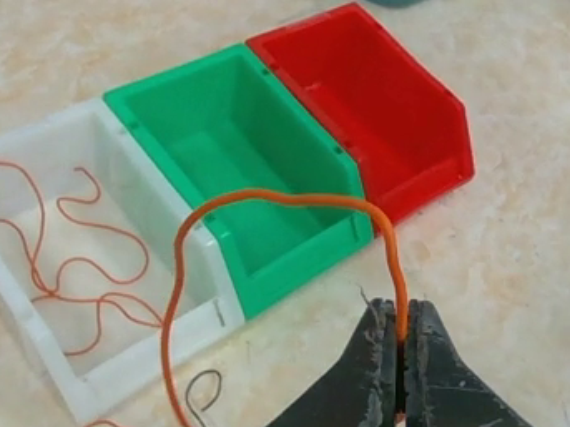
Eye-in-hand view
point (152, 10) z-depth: 0.694 metres
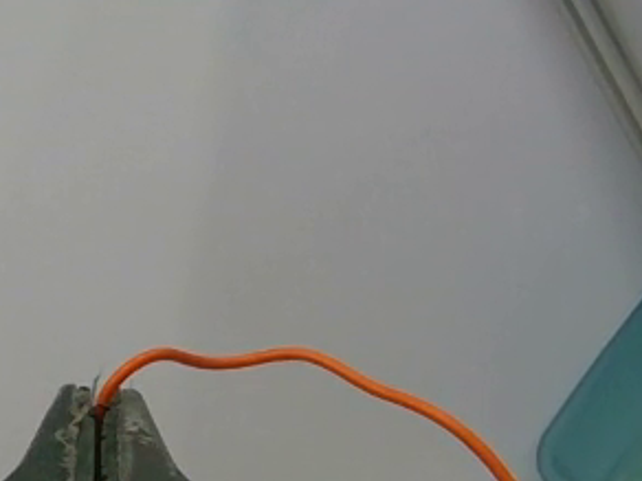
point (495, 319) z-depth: 0.975 metres
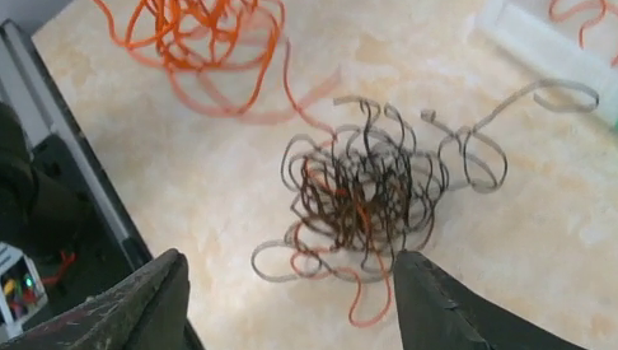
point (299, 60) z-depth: 0.473 metres
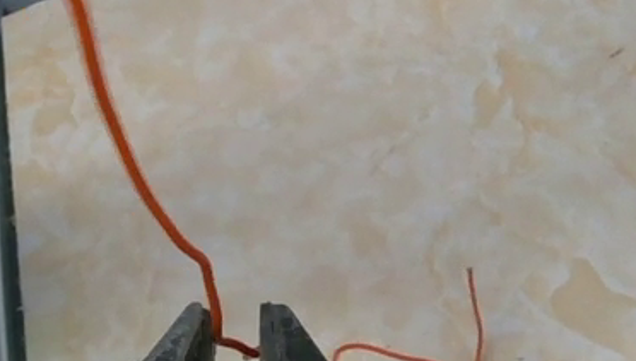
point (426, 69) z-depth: 0.390 metres
